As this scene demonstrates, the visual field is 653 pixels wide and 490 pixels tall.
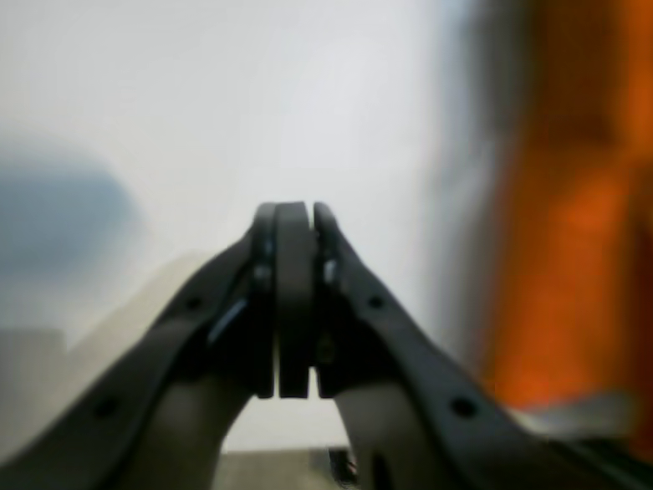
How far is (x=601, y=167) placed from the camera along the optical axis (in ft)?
0.55

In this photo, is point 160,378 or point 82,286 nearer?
point 160,378

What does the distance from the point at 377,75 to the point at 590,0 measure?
7.4cm

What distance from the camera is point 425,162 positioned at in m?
0.17

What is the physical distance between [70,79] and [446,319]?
154 mm

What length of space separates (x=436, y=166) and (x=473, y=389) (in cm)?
11.3

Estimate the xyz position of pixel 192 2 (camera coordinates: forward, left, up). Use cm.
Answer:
(14.7, 4.4, 7.9)

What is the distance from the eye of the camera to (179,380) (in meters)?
0.07

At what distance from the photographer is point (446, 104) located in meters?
0.17

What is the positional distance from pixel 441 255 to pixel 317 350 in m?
0.09

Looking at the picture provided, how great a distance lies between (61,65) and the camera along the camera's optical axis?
5.54 inches

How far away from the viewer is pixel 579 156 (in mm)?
168

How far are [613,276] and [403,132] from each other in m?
0.10

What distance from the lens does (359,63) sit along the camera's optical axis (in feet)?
0.52

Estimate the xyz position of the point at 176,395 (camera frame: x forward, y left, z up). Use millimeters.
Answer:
(68, 23, -23)

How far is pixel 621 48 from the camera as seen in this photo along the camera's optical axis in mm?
157

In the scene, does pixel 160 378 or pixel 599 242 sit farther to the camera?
pixel 599 242

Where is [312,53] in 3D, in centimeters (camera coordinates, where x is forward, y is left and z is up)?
(15.6, 0.5, 6.5)

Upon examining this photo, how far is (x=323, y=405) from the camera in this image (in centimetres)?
17.1

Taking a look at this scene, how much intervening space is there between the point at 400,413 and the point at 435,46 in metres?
0.14

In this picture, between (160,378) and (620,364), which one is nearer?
(160,378)
